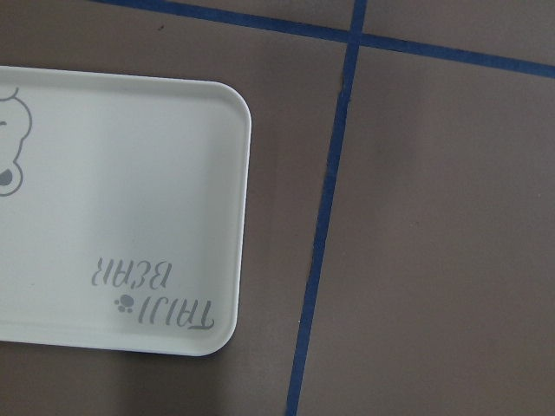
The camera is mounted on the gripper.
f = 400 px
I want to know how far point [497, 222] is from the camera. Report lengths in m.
The camera is 0.341 metres from point [497, 222].

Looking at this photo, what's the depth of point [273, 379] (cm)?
Maybe 34.4 centimetres.

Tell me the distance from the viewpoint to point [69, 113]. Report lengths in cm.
Somewhere near 33.3 centimetres.

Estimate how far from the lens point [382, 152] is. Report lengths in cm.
The camera is 33.7 centimetres from point [382, 152].

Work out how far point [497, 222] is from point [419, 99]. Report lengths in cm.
Somewhere around 12.4 centimetres.

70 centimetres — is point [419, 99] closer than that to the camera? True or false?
true

